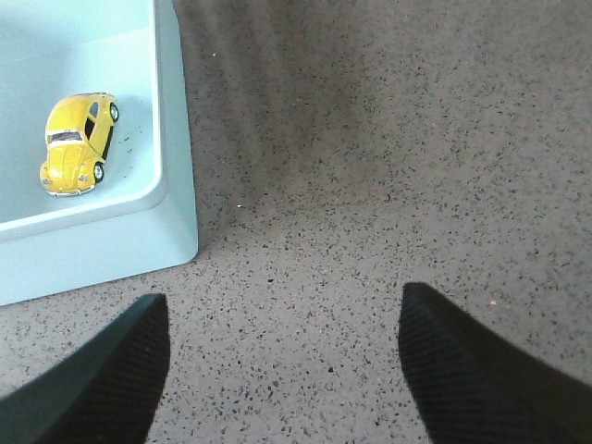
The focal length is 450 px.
1. Give the 3D distance separating the surface at column 97, row 37 and the surface at column 297, row 69. Roughly is fine.
23 cm
2. Identify whichever of the surface at column 24, row 40 and the surface at column 463, row 104 lies farther from the camera.
the surface at column 24, row 40
3. Range to the surface at column 23, row 266? Roughly is fine.
29 cm
4. Distance, the surface at column 24, row 40 to the surface at column 23, row 266? Roughly is fine.
31 cm
